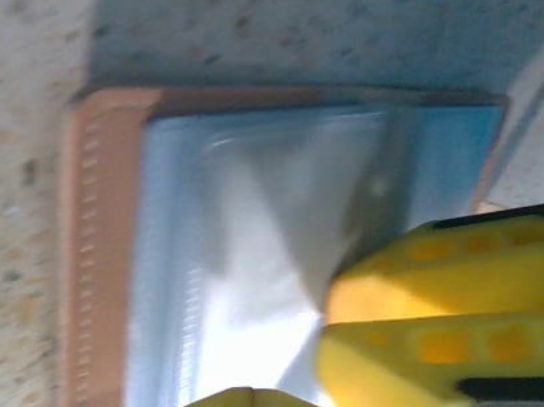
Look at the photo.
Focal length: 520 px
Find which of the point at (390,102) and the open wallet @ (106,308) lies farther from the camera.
The point at (390,102).
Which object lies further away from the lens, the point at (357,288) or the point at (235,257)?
The point at (357,288).
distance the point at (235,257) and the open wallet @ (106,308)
About 2.8 centimetres.
